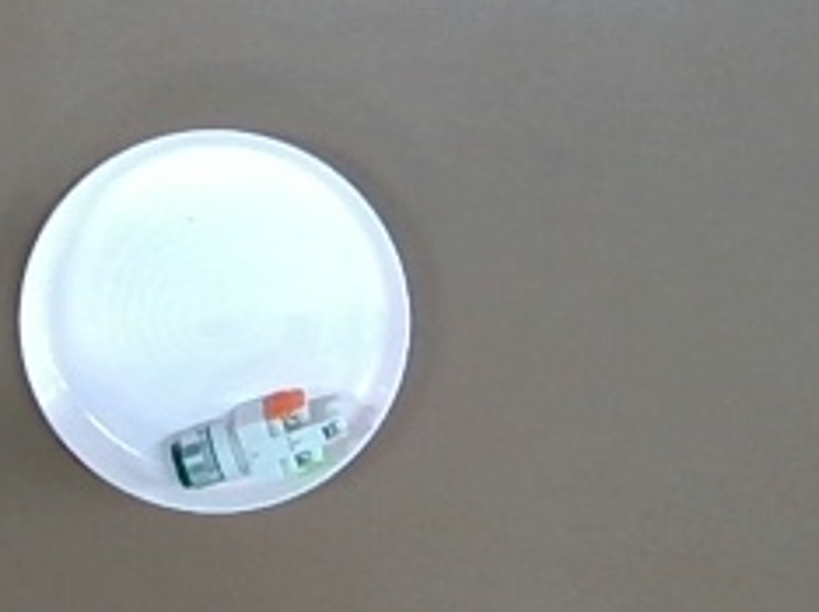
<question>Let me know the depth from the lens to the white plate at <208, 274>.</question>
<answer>25.7in</answer>
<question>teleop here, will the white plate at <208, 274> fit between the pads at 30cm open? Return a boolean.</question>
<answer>True</answer>
